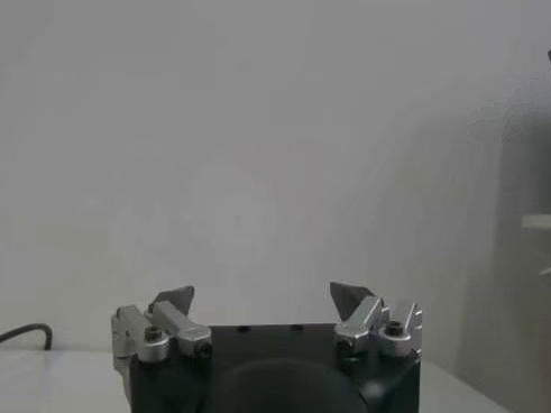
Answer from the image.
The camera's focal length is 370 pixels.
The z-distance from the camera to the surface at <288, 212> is 51 cm.
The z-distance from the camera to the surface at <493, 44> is 58 cm.
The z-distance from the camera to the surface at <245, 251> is 50 cm.
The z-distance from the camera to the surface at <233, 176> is 50 cm.
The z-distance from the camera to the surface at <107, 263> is 46 cm.
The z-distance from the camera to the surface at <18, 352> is 41 cm.
